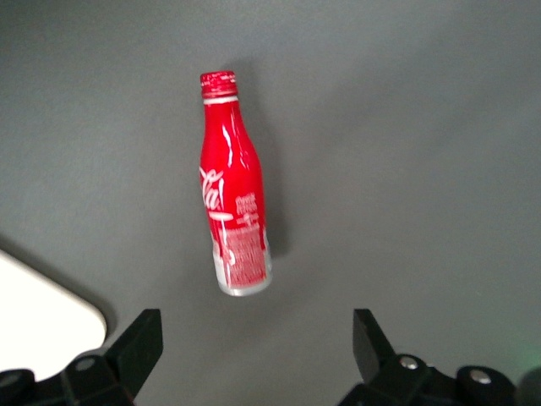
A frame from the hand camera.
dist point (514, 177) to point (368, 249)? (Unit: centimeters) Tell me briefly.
The vector from point (514, 177) to point (368, 249) has a length of 16.4 cm.
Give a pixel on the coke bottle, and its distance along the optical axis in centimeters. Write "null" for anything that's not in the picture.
(234, 215), 25.1 cm
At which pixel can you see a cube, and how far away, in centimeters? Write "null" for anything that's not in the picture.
null
